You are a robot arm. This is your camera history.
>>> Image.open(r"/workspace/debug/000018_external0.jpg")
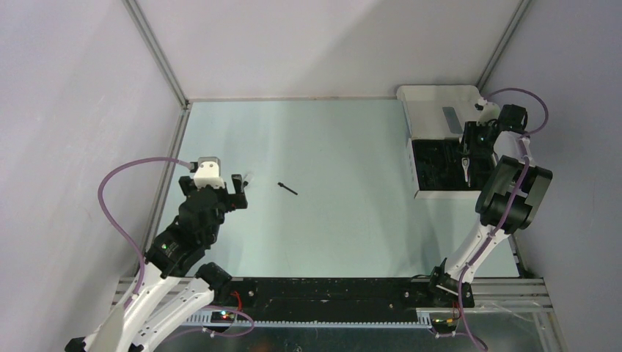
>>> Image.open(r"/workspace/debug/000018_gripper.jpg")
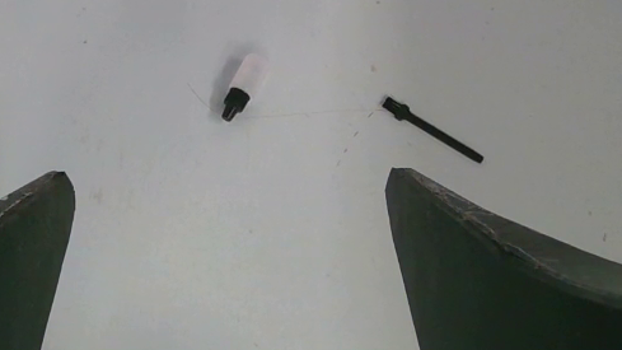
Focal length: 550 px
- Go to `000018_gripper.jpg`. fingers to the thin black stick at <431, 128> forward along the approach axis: 6.6 in
